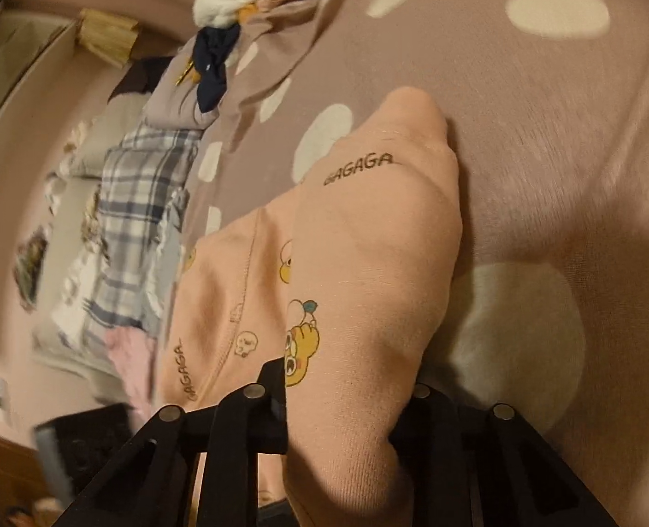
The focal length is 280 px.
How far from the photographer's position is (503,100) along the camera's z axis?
7.7 cm

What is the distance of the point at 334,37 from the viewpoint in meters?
0.222

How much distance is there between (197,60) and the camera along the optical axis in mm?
450

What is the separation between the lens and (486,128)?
3.18 inches

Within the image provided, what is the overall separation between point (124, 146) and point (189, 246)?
0.632 metres

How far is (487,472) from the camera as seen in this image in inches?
2.00

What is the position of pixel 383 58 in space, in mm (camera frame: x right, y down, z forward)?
(38, -135, 148)

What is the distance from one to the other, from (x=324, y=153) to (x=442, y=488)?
17.7 centimetres

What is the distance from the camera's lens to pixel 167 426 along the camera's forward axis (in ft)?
0.200

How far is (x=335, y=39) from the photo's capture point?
0.220 metres

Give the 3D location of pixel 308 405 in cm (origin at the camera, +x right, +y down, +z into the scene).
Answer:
(-0.4, 3.6, 6.6)

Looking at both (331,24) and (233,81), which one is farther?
(233,81)

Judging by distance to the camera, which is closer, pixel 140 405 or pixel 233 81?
pixel 233 81

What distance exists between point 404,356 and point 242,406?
47 millimetres

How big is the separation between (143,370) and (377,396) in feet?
1.915

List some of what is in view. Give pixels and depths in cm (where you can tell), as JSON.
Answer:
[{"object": "navy cloth", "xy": [211, 64], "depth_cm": 43.9}, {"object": "garment", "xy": [372, 235]}, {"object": "plaid cloth", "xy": [142, 208], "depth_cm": 58.0}]

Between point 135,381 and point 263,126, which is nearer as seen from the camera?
point 263,126

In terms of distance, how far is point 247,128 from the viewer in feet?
1.084
